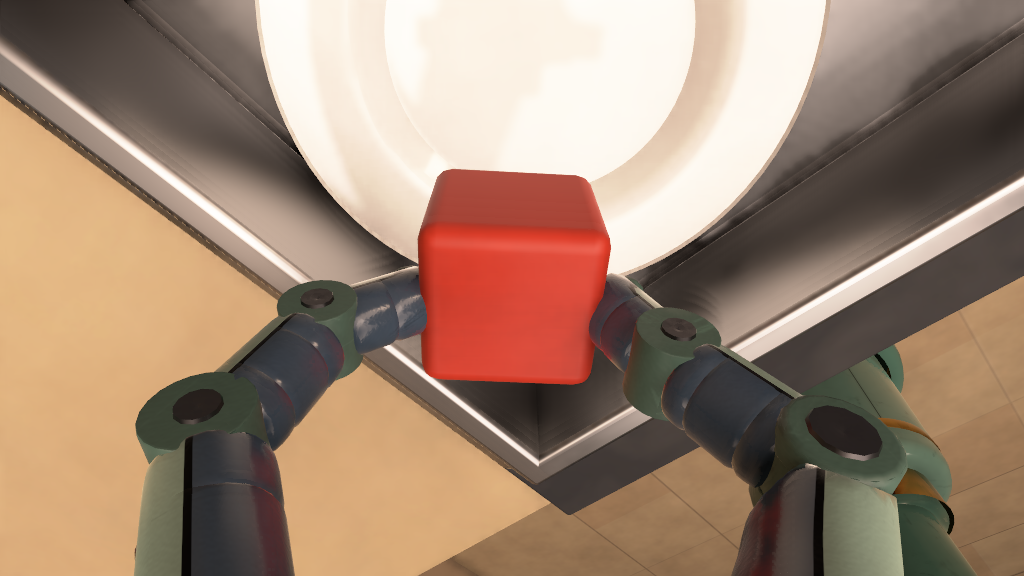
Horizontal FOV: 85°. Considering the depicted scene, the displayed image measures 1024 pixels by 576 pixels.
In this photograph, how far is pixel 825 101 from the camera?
185mm

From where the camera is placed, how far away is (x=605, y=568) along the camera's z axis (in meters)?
1.965

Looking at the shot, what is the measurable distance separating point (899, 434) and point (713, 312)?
44.6cm

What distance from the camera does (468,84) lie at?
0.582 ft

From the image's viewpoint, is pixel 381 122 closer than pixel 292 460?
Yes

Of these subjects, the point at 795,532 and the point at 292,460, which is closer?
the point at 795,532

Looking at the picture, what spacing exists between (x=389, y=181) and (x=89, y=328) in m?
0.170

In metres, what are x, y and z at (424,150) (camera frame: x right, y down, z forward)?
(-0.029, -0.046, 0.187)

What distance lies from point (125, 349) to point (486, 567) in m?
1.958

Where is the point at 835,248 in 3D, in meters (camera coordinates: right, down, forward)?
(0.097, -0.012, 0.168)

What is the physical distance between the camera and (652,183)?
18.6cm

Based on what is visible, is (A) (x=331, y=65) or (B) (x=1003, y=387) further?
(B) (x=1003, y=387)

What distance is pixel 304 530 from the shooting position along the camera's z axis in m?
0.329

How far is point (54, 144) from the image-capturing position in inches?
8.00

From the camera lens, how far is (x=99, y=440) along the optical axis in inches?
11.31

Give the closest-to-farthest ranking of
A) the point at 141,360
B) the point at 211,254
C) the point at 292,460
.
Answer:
the point at 211,254, the point at 141,360, the point at 292,460

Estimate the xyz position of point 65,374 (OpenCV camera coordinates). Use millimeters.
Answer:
(-210, 41, 263)

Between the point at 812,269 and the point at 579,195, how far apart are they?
11.2 cm

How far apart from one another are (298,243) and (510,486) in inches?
7.78

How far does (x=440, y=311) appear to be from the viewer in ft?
0.273

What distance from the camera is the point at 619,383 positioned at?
0.641 ft

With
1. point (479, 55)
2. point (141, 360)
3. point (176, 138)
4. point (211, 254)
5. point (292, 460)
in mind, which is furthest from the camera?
point (292, 460)

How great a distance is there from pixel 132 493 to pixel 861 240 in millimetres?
368
